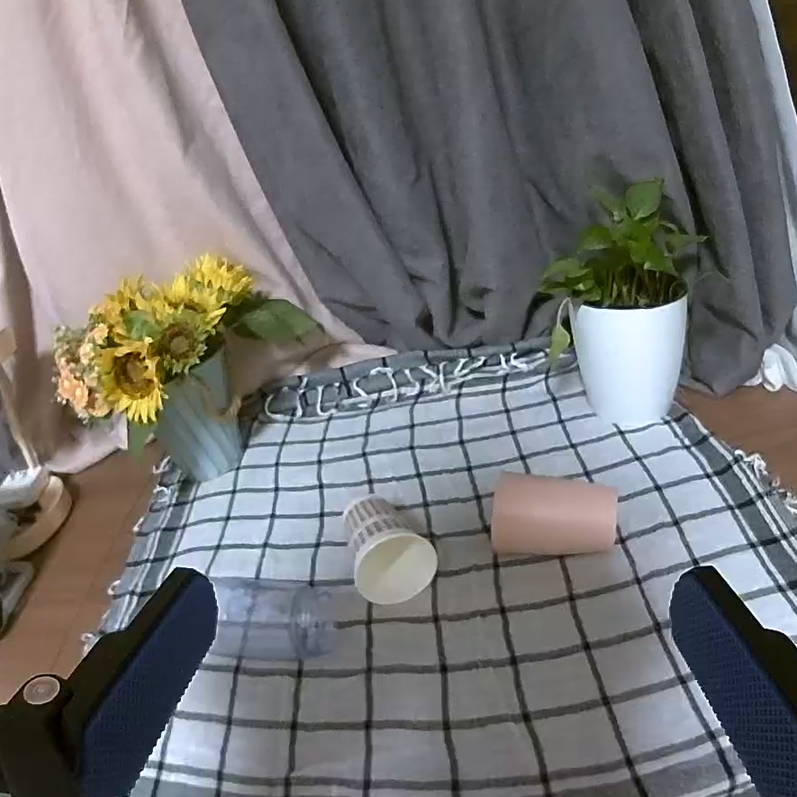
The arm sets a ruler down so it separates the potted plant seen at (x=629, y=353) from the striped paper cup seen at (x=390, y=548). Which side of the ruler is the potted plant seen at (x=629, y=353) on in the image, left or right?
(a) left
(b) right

b

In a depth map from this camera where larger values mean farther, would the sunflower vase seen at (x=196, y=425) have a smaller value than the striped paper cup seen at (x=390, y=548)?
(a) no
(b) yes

a

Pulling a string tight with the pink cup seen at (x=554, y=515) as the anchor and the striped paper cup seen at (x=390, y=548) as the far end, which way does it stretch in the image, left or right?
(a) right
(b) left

b

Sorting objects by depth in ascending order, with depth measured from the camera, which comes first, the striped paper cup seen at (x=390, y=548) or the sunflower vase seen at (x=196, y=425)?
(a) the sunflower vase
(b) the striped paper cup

b

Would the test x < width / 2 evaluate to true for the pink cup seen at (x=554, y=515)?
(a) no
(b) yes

a

